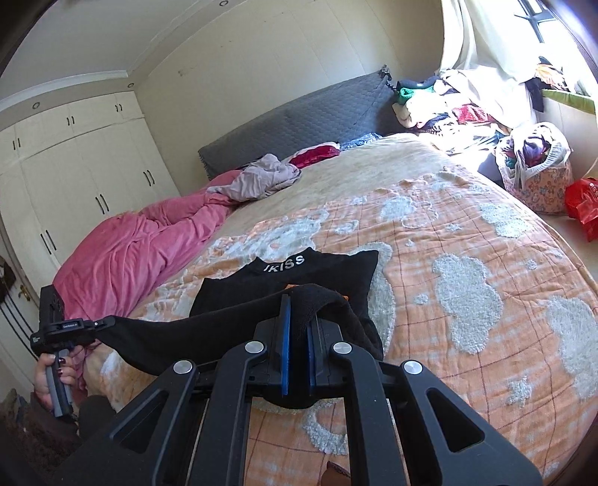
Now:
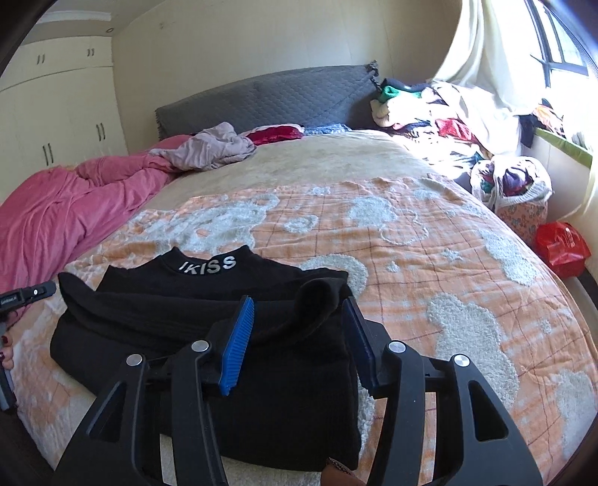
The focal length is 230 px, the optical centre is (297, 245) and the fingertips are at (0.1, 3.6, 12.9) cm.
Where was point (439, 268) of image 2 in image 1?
[443, 238]
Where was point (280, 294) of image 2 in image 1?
[336, 270]
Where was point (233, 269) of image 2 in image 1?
[303, 263]
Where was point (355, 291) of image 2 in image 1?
[383, 262]
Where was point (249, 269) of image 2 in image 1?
[314, 261]
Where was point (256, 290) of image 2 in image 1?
[320, 271]
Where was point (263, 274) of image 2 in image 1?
[323, 262]
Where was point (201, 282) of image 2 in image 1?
[282, 275]
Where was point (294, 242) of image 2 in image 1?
[343, 240]
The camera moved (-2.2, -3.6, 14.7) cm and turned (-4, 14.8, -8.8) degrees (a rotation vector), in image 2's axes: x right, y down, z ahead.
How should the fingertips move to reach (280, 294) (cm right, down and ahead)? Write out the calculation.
Same point in image 1: (336, 270)
Lens distortion: small
Without the rotation = (336, 270) rotated by (4, -14.8, 8.8) degrees = (273, 255)
Shift in y = 255 − 294 = -39 px
Pixels from centre = 255 − 245 = 10 px
Depth = (focal length × move down − pixels from centre × move ahead) ÷ shift = (230 × (-3.6) − 10 × 14.7) ÷ (-39) = (-828 − 147) ÷ (-39) = -975 ÷ (-39) = 25.0 cm
Right of the camera ≈ -1.8 cm
Down from the camera ≈ 5.5 cm
Offset = (right, down, depth) − fingertips = (-1.8, 5.5, 25.0) − (0.1, 3.6, 12.9) = (-1.9, 1.9, 12.1) cm
Would closing now pinch that exact spot? no
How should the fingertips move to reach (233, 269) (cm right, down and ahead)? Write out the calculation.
Same point in image 1: (303, 263)
Lens distortion: small
Without the rotation = (303, 263) rotated by (4, -14.8, 8.8) degrees = (241, 243)
Shift in y = 243 − 269 = -26 px
Pixels from centre = 243 − 245 = -2 px
Depth = (focal length × move down − pixels from centre × move ahead) ÷ shift = (230 × (-3.6) − (-2) × 14.7) ÷ (-26) = (-828 − (-29.4)) ÷ (-26) = -798.6 ÷ (-26) = 30.7 cm
Right of the camera ≈ -8.7 cm
Down from the camera ≈ 3.3 cm
Offset = (right, down, depth) − fingertips = (-8.7, 3.3, 30.7) − (0.1, 3.6, 12.9) = (-8.8, -0.3, 17.8) cm
Would closing now pinch that exact spot? no
